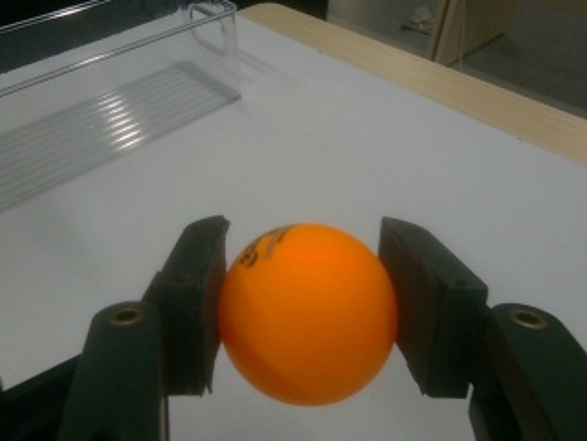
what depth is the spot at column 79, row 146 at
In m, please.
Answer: 0.287 m
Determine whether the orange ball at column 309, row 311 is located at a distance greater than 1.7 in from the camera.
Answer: Yes
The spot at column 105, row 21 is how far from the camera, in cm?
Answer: 31.4 cm
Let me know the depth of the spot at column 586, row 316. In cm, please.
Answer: 20.7 cm
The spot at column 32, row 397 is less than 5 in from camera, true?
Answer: Yes
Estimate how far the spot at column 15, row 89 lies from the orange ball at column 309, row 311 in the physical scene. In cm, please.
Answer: 23.6 cm
